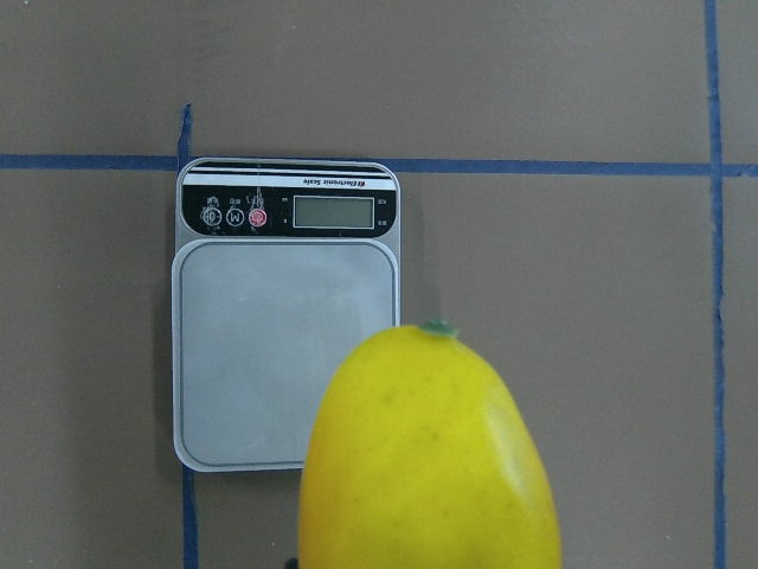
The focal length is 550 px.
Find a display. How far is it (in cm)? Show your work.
Location: (329, 212)
Edges: (294, 212), (373, 212)
Apparent size = 373 - 294 = 79 px
True size ≈ 5.3 cm
Depth = focal length × true size / apparent size = 550 × 5.3 / 79 = 36.9 cm
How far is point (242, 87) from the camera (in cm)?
38.0
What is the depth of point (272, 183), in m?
0.361
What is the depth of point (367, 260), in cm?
35.6
